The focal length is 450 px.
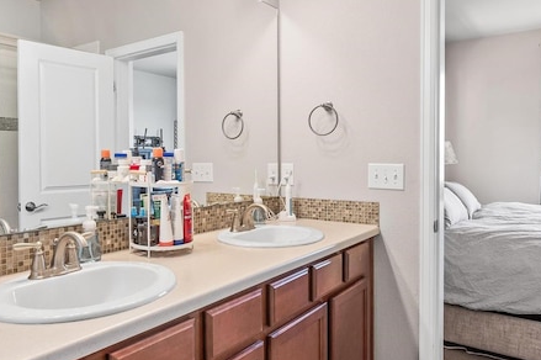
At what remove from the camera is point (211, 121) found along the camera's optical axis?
6.80 ft

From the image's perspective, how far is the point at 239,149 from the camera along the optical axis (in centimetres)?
219

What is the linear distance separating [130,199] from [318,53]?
1.23m

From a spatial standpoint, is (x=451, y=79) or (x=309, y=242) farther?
(x=451, y=79)

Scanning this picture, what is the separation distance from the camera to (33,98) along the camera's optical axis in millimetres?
1314

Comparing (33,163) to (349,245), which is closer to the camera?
(33,163)

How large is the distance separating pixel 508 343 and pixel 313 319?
65.8 inches

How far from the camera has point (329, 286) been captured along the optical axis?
1.70 metres

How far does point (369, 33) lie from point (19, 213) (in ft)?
5.34

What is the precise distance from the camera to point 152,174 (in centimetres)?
147

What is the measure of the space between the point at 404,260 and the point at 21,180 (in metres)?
1.58

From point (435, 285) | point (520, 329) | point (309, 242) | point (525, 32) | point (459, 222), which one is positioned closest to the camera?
point (309, 242)

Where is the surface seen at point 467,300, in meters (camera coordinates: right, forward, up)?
(1.13, 2.75, -0.69)

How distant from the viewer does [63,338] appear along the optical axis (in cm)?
78

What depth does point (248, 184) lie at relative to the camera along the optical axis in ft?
7.33

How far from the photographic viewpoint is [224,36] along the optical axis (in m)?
2.14

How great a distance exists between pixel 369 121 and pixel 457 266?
124 cm

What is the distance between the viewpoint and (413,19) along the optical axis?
1.96 m

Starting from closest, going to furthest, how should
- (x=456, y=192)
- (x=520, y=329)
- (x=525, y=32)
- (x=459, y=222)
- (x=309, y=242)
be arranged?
1. (x=309, y=242)
2. (x=520, y=329)
3. (x=459, y=222)
4. (x=456, y=192)
5. (x=525, y=32)

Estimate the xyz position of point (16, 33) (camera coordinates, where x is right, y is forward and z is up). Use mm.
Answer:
(-777, 1274, 447)

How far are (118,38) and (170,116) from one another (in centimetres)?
38

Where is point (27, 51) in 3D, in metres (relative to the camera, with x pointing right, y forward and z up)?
(-0.75, 1.30, 0.40)

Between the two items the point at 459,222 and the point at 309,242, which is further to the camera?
the point at 459,222
